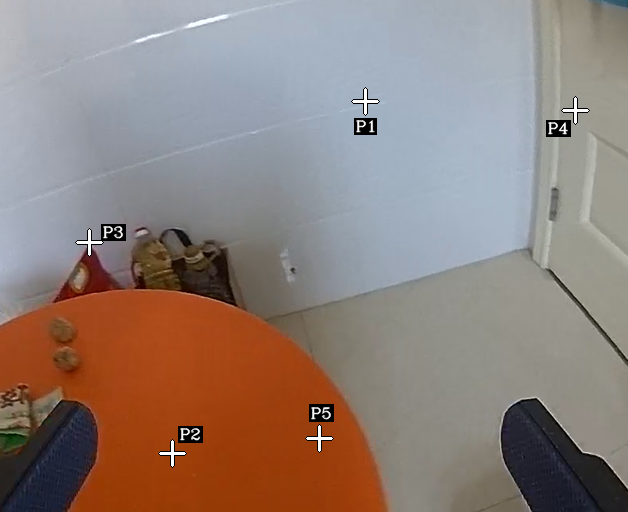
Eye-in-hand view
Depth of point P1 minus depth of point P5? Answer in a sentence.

With point P5 set to zero depth, point P1 sits at 886 mm.

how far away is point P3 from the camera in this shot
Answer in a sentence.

Point P3 lies at roughly 1274 mm from the camera.

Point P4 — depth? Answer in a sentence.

Point P4 appears at a camera distance of 1128 mm.

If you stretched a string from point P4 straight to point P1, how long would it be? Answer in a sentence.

A straight line from point P4 to point P1 would be 572 mm long.

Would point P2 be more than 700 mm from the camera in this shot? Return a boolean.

False

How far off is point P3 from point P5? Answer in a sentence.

Point P5 and point P3 are 1143 mm apart.

